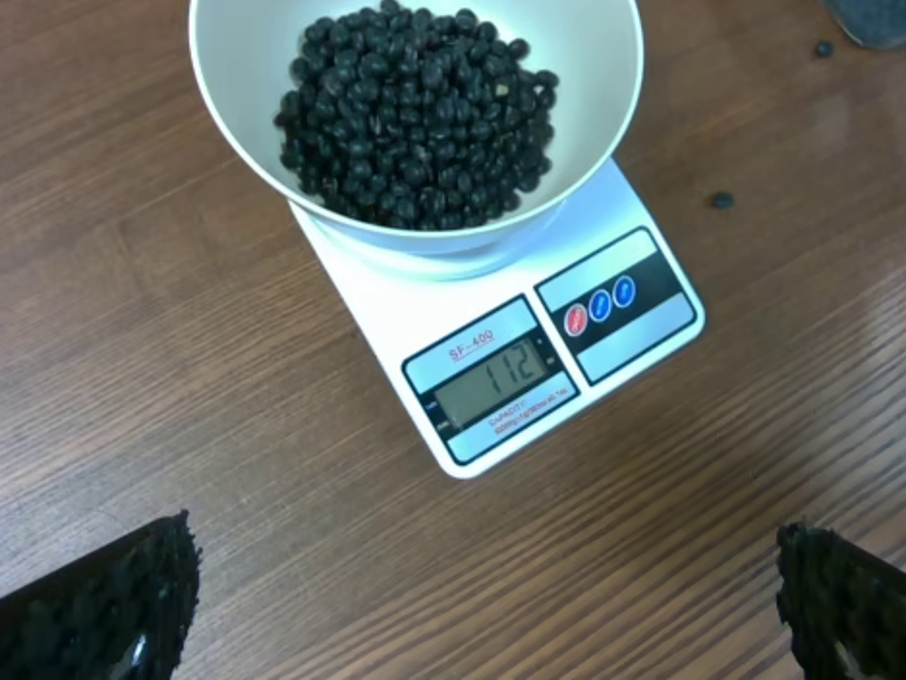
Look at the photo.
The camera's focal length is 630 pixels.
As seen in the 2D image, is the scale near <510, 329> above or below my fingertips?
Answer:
above
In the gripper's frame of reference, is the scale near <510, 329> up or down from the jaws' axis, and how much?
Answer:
2.2 in down
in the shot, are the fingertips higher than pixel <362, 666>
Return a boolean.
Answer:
true
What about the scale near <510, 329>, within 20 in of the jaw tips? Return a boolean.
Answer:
true
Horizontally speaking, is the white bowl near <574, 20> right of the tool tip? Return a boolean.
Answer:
true
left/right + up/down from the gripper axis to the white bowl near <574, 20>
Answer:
1.3 in to the right, 3.0 in up
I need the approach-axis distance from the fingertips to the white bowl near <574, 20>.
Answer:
~9.4 in
